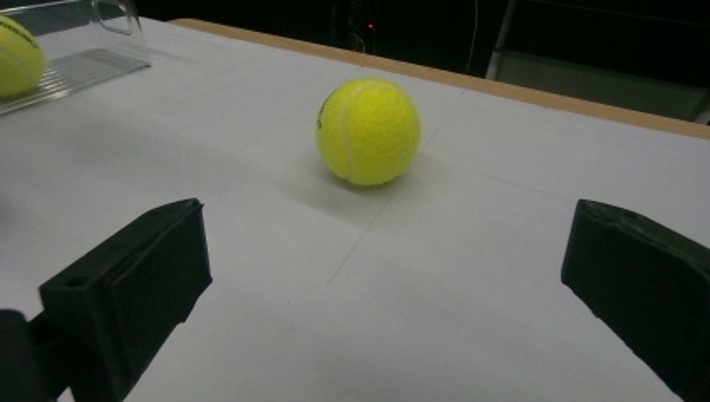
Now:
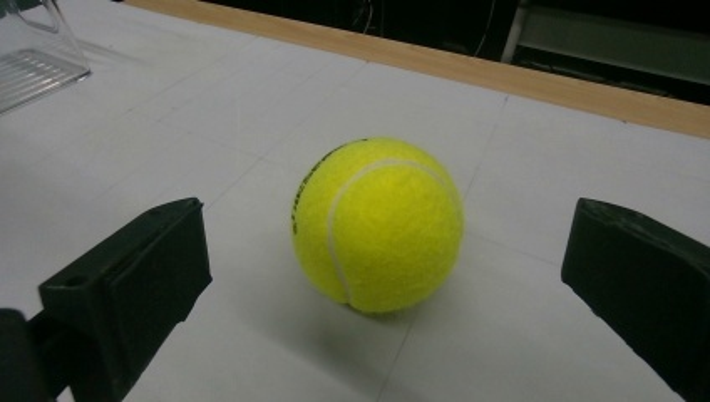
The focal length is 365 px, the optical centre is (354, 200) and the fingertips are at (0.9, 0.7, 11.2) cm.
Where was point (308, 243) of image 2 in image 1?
[329, 128]
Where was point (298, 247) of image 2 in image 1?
[321, 135]
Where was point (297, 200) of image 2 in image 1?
[321, 110]
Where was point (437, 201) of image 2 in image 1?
[403, 106]
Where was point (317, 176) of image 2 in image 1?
[335, 94]
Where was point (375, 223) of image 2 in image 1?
[367, 112]
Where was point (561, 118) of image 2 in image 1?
[501, 103]
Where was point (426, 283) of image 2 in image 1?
[396, 153]
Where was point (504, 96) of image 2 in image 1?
[461, 90]
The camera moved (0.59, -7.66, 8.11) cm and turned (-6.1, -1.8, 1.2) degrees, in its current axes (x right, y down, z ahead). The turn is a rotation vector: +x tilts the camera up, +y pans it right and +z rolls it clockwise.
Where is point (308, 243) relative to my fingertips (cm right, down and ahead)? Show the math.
Match in image 1: (329, 128)
Lens distortion: small
Without the rotation = (329, 128) rotated by (6.1, 1.8, -1.2) degrees = (338, 87)
Disparity in y = 87 - 243 = -156 px
Pixels from centre = 87 - 200 = -113 px
Depth = (focal length * move down - pixels from centre * move ahead) / disparity = (365 * (-7.66) - (-113) * 8.11) / (-156) = (-2795.9 - (-916.43)) / (-156) = -1879.47 / (-156) = 12.0 cm
Right of the camera = (x - centre x) * depth / focal length = (308 - 354) * 12.0 / 365 = -1.5 cm
Down from the camera = (y - centre y) * depth / focal length = (243 - 200) * 12.0 / 365 = 1.4 cm
Offset = (right, down, depth) - fingertips = (-1.5, 1.4, 12.0) - (0.9, 0.7, 11.2) = (-2.4, 0.7, 0.8) cm
Between the fingers? maybe
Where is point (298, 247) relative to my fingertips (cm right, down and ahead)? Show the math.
Match in image 1: (321, 135)
Lens distortion: small
Without the rotation = (321, 135) rotated by (6.1, 1.8, -1.2) degrees = (330, 95)
Disparity in y = 95 - 247 = -152 px
Pixels from centre = 95 - 200 = -105 px
Depth = (focal length * move down - pixels from centre * move ahead) / disparity = (365 * (-7.66) - (-105) * 8.11) / (-152) = (-2795.9 - (-851.55)) / (-152) = -1944.35 / (-152) = 12.8 cm
Right of the camera = (x - centre x) * depth / focal length = (298 - 354) * 12.8 / 365 = -2.0 cm
Down from the camera = (y - centre y) * depth / focal length = (247 - 200) * 12.8 / 365 = 1.6 cm
Offset = (right, down, depth) - fingertips = (-2.0, 1.6, 12.8) - (0.9, 0.7, 11.2) = (-2.9, 0.9, 1.6) cm
Between the fingers? maybe
